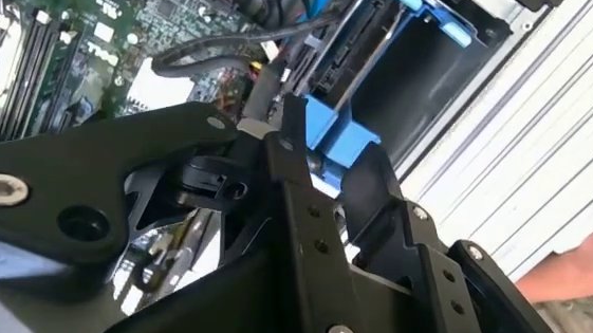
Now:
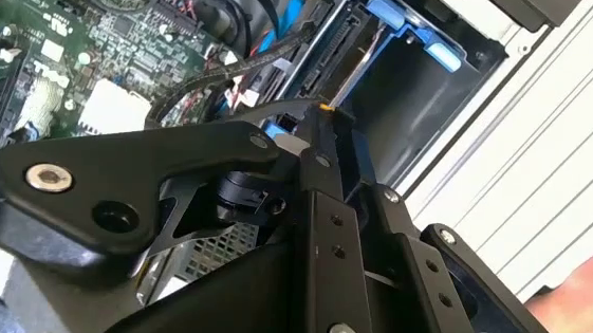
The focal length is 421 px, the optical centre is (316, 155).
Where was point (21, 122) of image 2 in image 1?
[76, 97]
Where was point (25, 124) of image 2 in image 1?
[80, 99]
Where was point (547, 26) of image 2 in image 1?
[546, 6]
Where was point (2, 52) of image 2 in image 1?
[62, 34]
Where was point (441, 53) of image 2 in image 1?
[454, 31]
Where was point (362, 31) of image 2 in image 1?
[385, 12]
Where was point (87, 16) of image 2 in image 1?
[134, 0]
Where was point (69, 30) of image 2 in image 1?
[118, 13]
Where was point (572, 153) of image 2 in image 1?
[582, 125]
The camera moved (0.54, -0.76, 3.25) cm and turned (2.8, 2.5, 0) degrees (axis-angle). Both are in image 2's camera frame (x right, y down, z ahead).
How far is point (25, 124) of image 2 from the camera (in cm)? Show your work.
In image 1: (80, 99)
Lens distortion: small
With the camera's turn undone = (80, 99) rotated by (-2.8, -2.5, 0) degrees = (57, 119)
Shift in x = 57 - 25 = 32 px
Pixels from centre = 57 - 316 = -259 px
Depth = (focal length × move right - pixels from centre × move ahead) / shift = (421 × 0.54 - (-259) × 3.25) / 32 = (227.34 - (-841.75)) / 32 = 1069.09 / 32 = 33.4 cm
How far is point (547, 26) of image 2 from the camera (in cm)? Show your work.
In image 1: (546, 6)
Lens distortion: small
With the camera's turn undone = (546, 6) rotated by (-2.8, -2.5, 0) degrees = (519, 32)
Shift in x = 519 - 547 = -28 px
Pixels from centre = 519 - 316 = 203 px
Depth = (focal length × move right - pixels from centre × move ahead) / shift = (421 × 0.54 - 203 × 3.25) / (-28) = (227.34 - 659.75) / (-28) = -432.41 / (-28) = 15.4 cm
